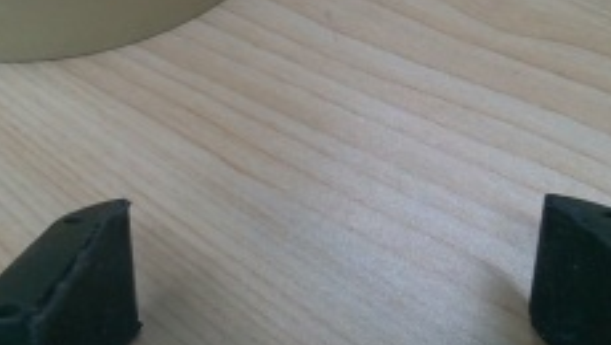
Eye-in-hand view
Give me the direct distance from pixel column 229, row 216 to pixel column 580, row 134. Measure in mm. Roughly is fine. Return JSON.
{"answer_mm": 77}
Give me the depth of pixel column 529, row 70. Measure in mm. Roughly is fine. Return JSON.
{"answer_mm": 136}
Is pixel column 219, row 38 further back in the scene than pixel column 229, row 216? Return JSON.
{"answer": true}
